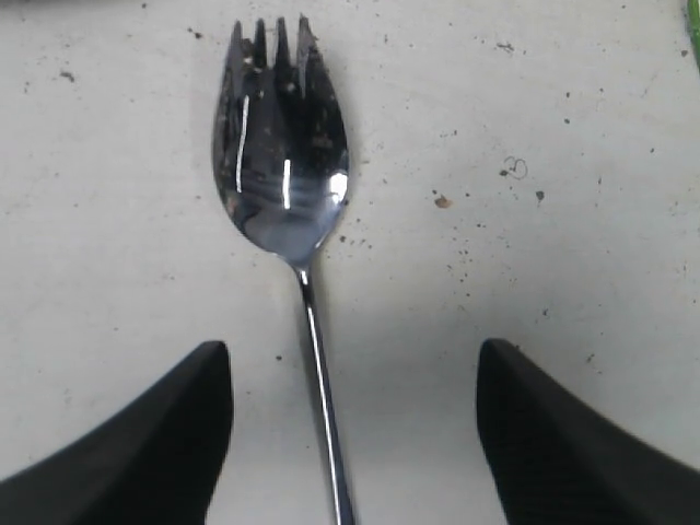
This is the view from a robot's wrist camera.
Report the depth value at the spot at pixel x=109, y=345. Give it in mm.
~143 mm
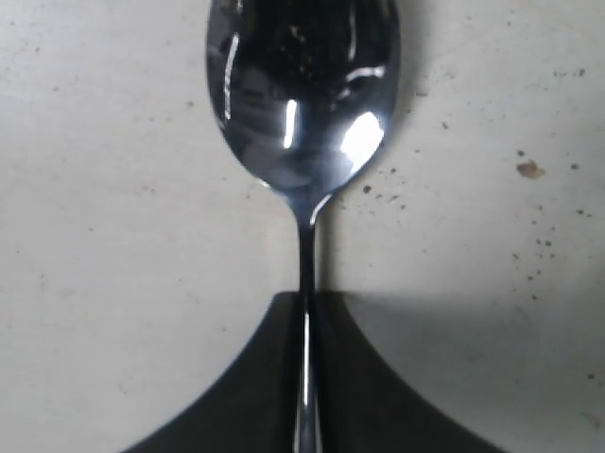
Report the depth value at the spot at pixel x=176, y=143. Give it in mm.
~108 mm
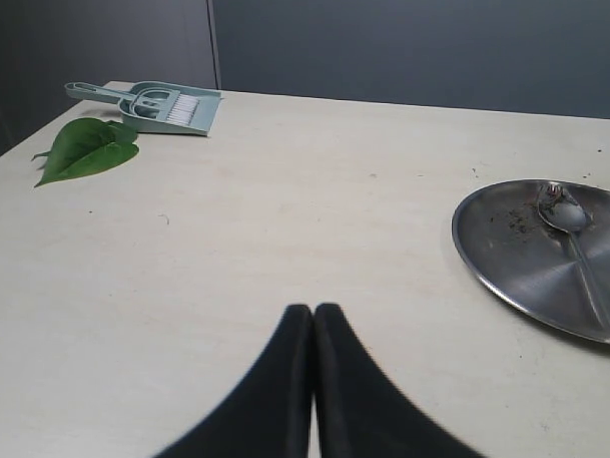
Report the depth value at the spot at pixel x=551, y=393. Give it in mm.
~309 mm
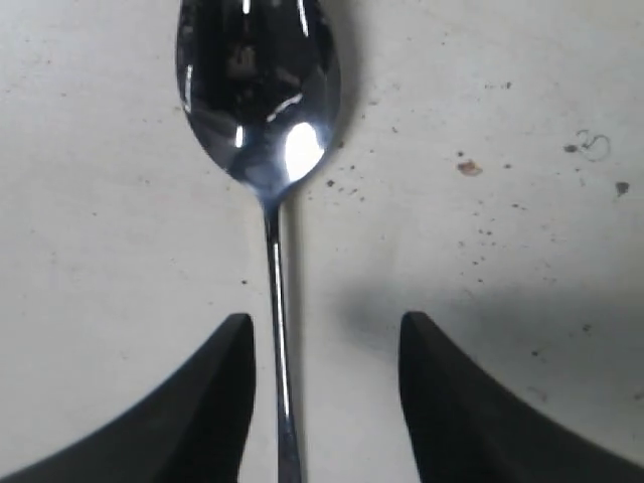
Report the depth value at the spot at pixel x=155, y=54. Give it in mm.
~127 mm
